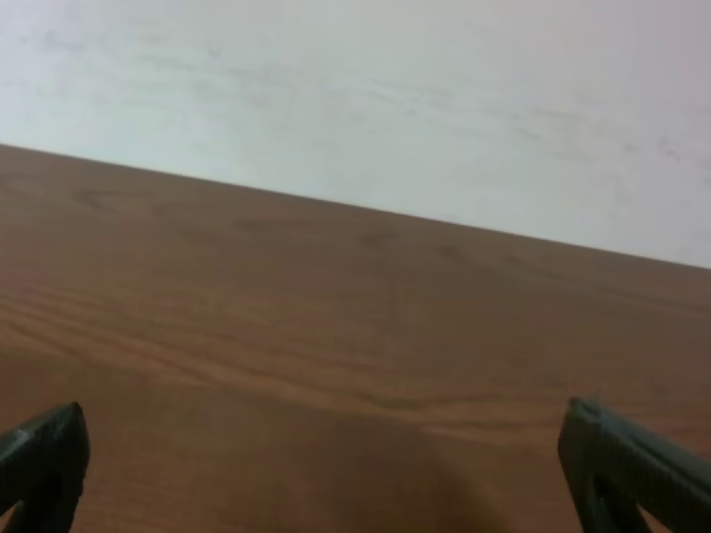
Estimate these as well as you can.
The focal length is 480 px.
(1) Out of pixel <82, 166> and pixel <137, 504>, which is closer in? Answer in a sentence.
Solution: That would be pixel <137, 504>.
(2) What distance separates pixel <268, 478> from the camera? Tell me briefly.
Solution: 27.3cm or so.
(3) Please tell me whether pixel <649, 403> or pixel <246, 133> is farther from the camera. Answer in a sentence.
Solution: Pixel <246, 133> is more distant.
